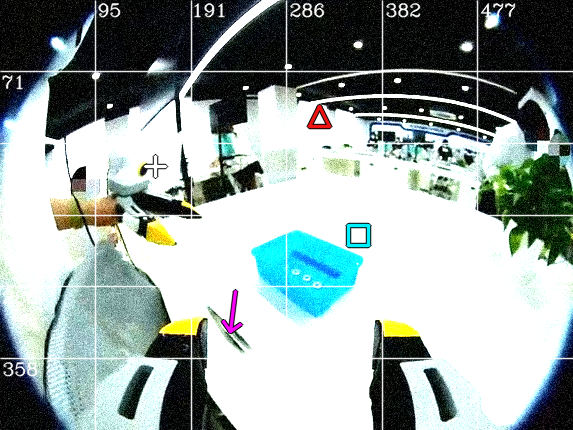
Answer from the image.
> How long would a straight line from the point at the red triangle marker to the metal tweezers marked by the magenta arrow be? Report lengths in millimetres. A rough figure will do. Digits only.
6357
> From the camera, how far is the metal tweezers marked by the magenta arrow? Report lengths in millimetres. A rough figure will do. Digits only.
236
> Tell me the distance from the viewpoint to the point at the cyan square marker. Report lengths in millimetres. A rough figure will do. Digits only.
476
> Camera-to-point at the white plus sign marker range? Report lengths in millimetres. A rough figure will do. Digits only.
3193
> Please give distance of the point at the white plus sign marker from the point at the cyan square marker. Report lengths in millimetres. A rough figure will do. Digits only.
4351
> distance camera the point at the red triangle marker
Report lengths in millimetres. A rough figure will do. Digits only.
5243
